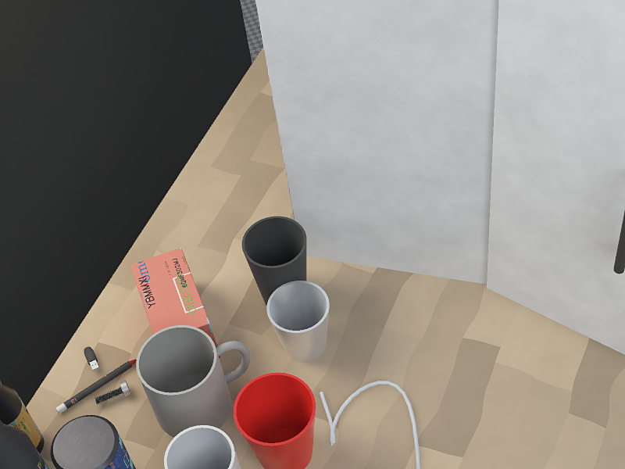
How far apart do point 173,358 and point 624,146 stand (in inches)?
22.52

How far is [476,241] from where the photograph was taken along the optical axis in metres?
1.334

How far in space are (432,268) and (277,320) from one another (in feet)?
0.688

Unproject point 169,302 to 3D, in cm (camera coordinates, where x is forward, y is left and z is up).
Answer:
(133.1, 16.9, -8.1)

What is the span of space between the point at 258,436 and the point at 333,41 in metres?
0.455

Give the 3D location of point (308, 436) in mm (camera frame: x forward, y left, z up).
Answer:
(1202, 5, -216)

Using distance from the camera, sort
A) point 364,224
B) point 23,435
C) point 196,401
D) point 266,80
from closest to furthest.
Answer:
1. point 23,435
2. point 196,401
3. point 364,224
4. point 266,80

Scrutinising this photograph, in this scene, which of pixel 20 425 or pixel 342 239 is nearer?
pixel 20 425

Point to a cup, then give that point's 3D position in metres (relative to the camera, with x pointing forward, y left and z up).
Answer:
[299,314], at (1.363, 0.016, -0.097)

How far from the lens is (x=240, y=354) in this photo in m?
1.368

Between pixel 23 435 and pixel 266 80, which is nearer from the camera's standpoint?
pixel 23 435

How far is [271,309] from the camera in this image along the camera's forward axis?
1.316 metres

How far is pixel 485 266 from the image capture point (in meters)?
1.369

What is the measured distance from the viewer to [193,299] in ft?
4.364

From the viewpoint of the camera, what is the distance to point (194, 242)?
1.482 metres

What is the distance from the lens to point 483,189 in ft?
4.121

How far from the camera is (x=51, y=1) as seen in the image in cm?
165.2

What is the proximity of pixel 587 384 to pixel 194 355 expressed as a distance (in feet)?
1.504
